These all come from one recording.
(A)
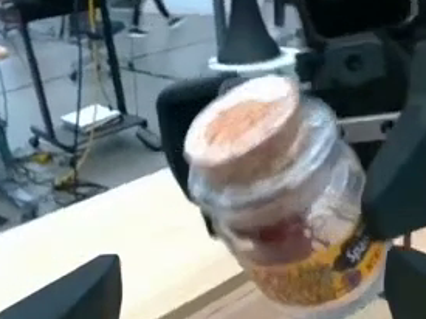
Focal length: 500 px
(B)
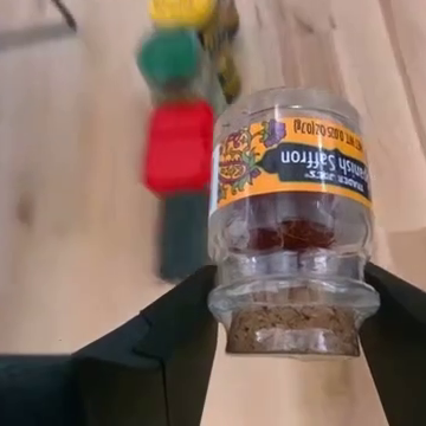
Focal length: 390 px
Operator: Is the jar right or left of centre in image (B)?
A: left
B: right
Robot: B
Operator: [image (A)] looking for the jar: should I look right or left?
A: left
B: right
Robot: B
